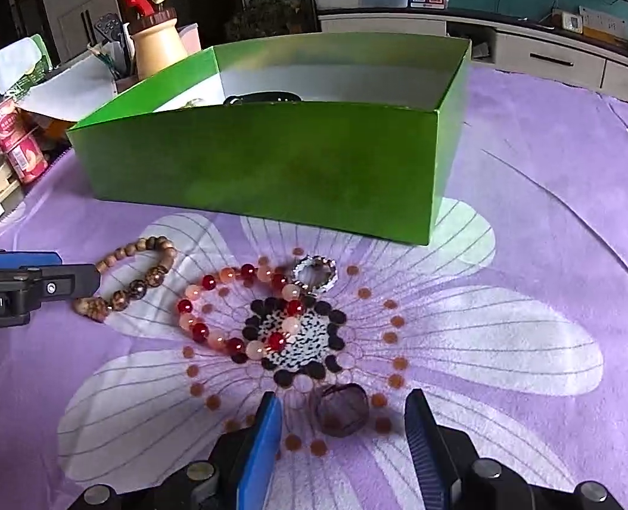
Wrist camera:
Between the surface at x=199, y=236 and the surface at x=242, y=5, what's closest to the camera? surface at x=199, y=236
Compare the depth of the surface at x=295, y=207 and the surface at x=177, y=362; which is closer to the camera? surface at x=177, y=362
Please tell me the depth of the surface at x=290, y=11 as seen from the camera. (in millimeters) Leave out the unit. 1629
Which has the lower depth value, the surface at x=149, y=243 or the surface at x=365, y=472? surface at x=365, y=472
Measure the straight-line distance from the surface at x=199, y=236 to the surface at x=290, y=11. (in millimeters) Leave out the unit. 1914
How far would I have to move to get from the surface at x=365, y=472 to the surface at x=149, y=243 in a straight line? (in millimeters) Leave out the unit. 181
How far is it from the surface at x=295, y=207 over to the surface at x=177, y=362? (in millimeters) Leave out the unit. 101
